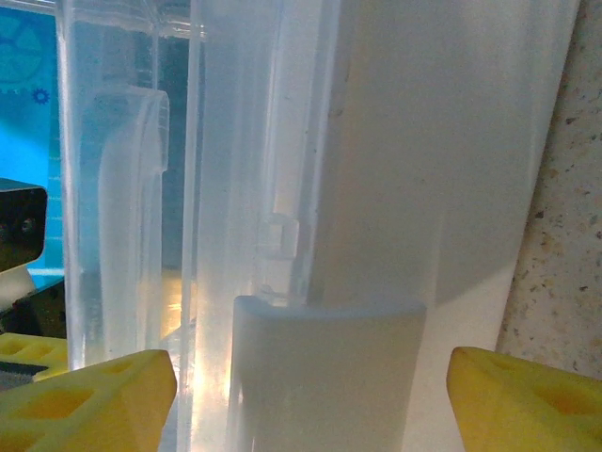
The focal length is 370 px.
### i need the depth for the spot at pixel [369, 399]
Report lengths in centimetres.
Somewhere near 8.5 centimeters.

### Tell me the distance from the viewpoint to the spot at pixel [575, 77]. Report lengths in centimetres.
It's 9.6 centimeters away.

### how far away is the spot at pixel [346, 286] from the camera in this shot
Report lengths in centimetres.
Close to 8.6 centimeters.

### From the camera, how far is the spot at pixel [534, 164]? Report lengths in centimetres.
The spot at pixel [534, 164] sits about 10.4 centimeters away.

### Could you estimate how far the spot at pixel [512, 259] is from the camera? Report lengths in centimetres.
Maybe 10.9 centimeters.

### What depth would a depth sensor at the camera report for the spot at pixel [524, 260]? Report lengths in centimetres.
10.9 centimeters, roughly.

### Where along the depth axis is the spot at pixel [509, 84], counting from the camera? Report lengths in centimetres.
9.6 centimeters.

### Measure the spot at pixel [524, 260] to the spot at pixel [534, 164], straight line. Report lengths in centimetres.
Approximately 2.8 centimeters.

